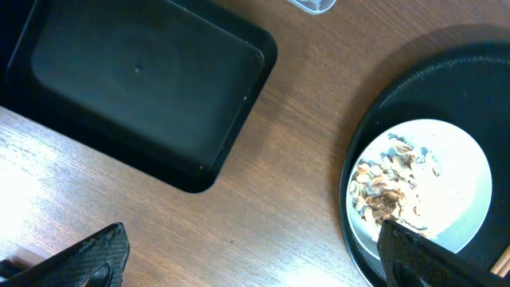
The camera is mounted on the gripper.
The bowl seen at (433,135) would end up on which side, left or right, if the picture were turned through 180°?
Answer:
left
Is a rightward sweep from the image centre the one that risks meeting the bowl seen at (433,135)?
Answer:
yes
